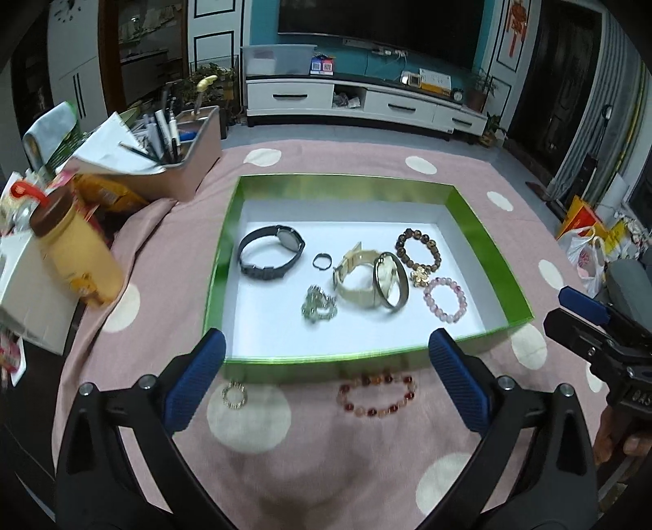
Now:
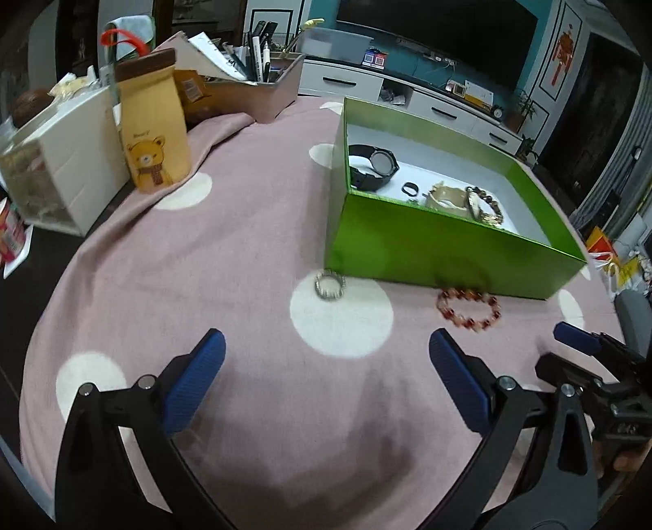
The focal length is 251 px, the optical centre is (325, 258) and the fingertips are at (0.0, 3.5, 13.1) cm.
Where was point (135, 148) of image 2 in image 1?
[73, 283]
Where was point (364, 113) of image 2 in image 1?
[263, 188]
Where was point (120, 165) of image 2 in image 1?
[68, 288]
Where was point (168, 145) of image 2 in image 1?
[95, 275]
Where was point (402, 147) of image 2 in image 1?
[317, 210]
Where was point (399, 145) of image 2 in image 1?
[312, 209]
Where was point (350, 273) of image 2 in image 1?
[253, 381]
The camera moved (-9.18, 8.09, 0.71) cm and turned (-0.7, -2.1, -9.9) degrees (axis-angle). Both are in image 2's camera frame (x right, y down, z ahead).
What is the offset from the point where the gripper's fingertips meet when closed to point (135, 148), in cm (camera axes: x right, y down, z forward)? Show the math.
In image 1: (73, 283)
Lens distortion: too large to triangulate
Depth by eye ≈ 16.5 cm
Right of the camera ≈ -17.5 cm
Down from the camera ≈ -10.1 cm
From the fingertips = (right, down, depth) − fingertips = (-17.5, -10.1, 16.5) − (0.0, 3.5, 13.1) = (-17.5, -13.6, 3.4) cm
Between the fingers? no
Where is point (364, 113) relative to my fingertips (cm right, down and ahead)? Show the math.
In image 1: (263, 188)
Lens distortion: too large to triangulate
Depth by eye ≈ 26.6 cm
Right of the camera ≈ 4.7 cm
Down from the camera ≈ -17.6 cm
From the fingertips = (right, down, depth) − fingertips = (4.7, -17.6, 26.6) − (0.0, 3.5, 13.1) = (4.7, -21.1, 13.5) cm
Between the fingers? no
